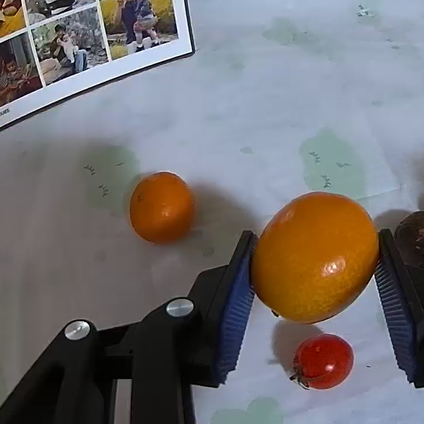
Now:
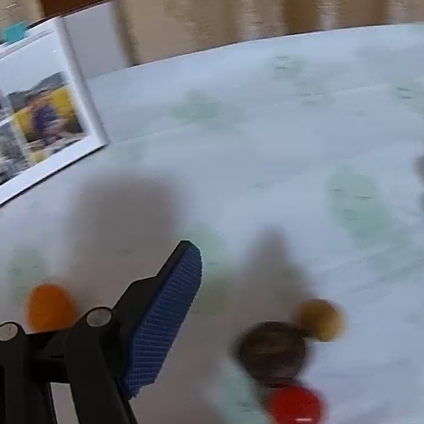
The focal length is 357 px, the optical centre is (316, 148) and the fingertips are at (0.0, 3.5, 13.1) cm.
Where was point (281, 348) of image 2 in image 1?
out of view
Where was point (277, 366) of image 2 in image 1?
out of view
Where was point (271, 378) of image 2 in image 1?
out of view
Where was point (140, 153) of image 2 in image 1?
[240, 63]
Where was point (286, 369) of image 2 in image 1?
out of view
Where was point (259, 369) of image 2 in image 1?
out of view
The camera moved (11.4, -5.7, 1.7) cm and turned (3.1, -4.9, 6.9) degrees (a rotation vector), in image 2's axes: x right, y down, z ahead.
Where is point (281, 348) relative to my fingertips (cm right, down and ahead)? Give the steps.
Match in image 1: out of view, so can't triangulate
Depth by eye ≈ 16.5 cm
Right of the camera ≈ -1.8 cm
Down from the camera ≈ 10.5 cm
Offset = (right, down, depth) - fingertips = (-1.8, 10.5, 16.5) - (0.0, 3.5, 13.1) = (-1.8, 7.0, 3.4) cm
Between the fingers? no
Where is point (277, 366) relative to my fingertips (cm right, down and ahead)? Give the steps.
Match in image 1: out of view, so can't triangulate
Depth by eye ≈ 15.8 cm
Right of the camera ≈ -2.0 cm
Down from the camera ≈ 11.2 cm
Offset = (right, down, depth) - fingertips = (-2.0, 11.2, 15.8) - (0.0, 3.5, 13.1) = (-2.0, 7.7, 2.7) cm
Between the fingers? no
